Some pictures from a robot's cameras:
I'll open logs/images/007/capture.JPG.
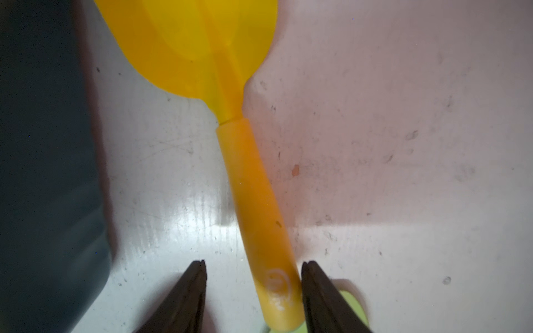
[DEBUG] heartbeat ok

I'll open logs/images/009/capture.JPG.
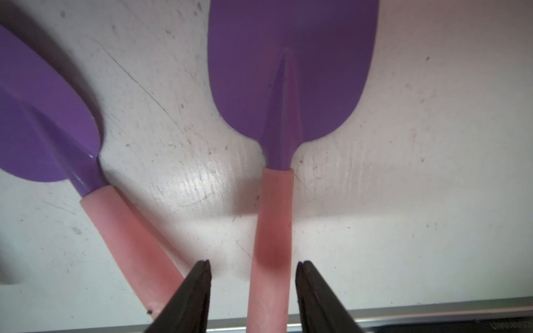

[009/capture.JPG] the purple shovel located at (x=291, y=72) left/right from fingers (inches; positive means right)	0.6
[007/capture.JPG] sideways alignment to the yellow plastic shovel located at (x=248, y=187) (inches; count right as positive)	-0.2
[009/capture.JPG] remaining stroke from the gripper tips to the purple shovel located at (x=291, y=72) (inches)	1.4
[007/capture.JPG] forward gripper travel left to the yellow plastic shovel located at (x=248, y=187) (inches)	0.4
